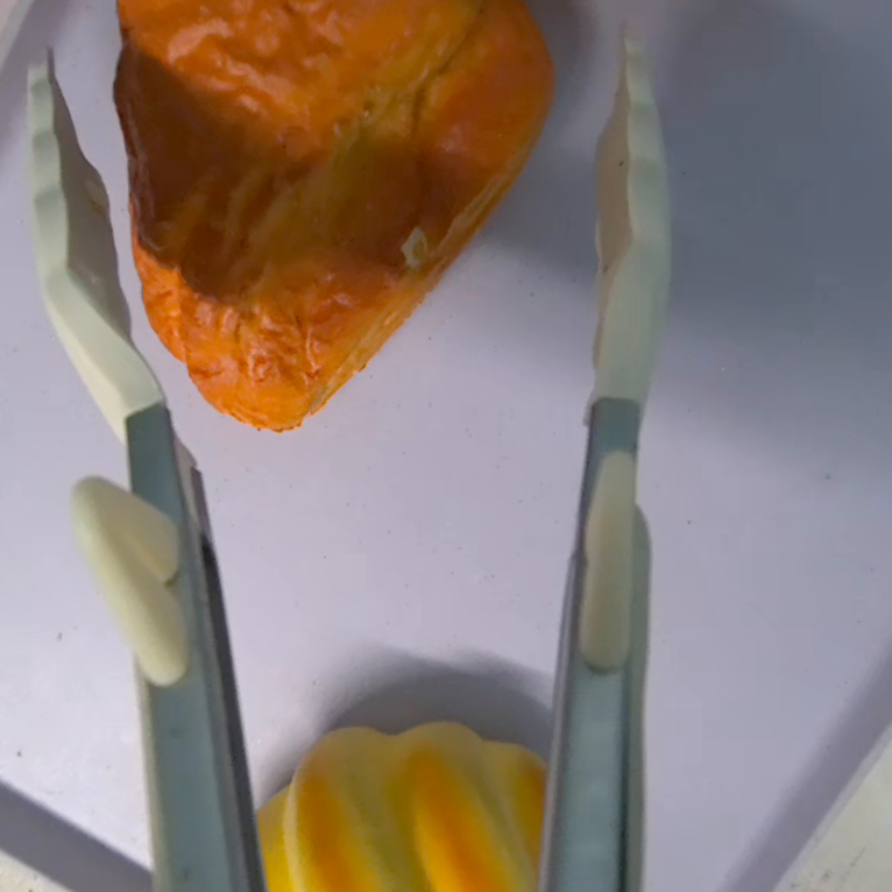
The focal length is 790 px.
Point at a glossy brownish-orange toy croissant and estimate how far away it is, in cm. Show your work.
Pixel: (332, 58)
Opposite edges: (117, 100), (550, 100)
Apparent size = 550 - 117 = 433 px
True size ~ 8.8 cm
Depth = focal length * true size / apparent size = 790 * 8.8 / 433 = 16.1 cm
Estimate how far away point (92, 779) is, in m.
0.219
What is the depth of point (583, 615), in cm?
8.0
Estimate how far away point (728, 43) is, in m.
0.191
